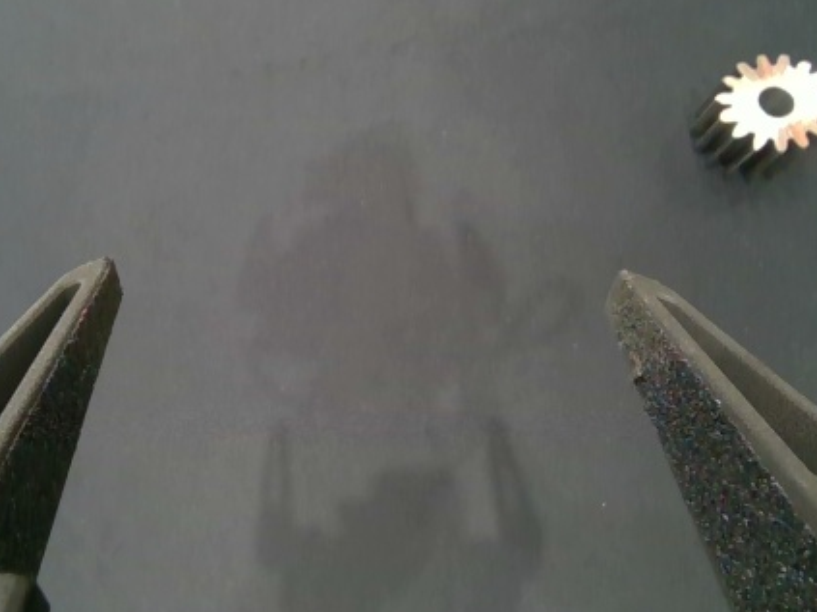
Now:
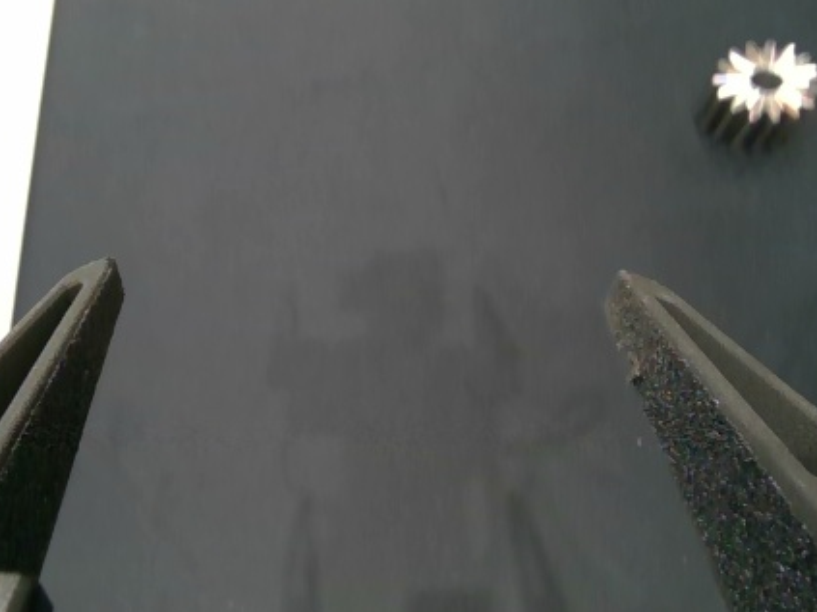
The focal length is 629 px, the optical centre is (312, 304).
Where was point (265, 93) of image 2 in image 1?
[210, 82]
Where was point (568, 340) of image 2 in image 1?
[540, 393]
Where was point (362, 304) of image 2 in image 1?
[318, 344]
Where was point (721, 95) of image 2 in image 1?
[724, 118]
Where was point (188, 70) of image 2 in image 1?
[120, 49]
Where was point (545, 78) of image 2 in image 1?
[529, 76]
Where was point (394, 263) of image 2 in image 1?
[355, 298]
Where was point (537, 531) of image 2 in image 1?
[499, 603]
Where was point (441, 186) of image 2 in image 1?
[408, 206]
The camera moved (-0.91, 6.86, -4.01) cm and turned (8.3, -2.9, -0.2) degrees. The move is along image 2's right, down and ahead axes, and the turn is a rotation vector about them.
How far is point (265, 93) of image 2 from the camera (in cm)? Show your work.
Match in image 1: (210, 82)
Lens distortion: small
Corrected for the turn = (210, 82) rotated by (-8.3, 2.9, 0.2) degrees = (246, 181)
Disparity in y = 181 - 93 = 88 px
Pixels from centre = 181 - 304 = -123 px
Depth = (focal length × move down - pixels from centre × move ahead) / disparity = (629 × 6.86 - (-123) × (-4.01)) / 88 = (4314.94 - 493.23) / 88 = 3821.71 / 88 = 43.4 cm
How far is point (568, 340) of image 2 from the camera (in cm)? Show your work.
Match in image 1: (540, 393)
Lens distortion: small
Corrected for the turn = (540, 393) rotated by (-8.3, 2.9, 0.2) degrees = (584, 492)
Disparity in y = 492 - 340 = 152 px
Pixels from centre = 492 - 304 = 188 px
Depth = (focal length × move down - pixels from centre × move ahead) / disparity = (629 × 6.86 - 188 × (-4.01)) / 152 = (4314.94 - (-753.88)) / 152 = 5068.82 / 152 = 33.3 cm
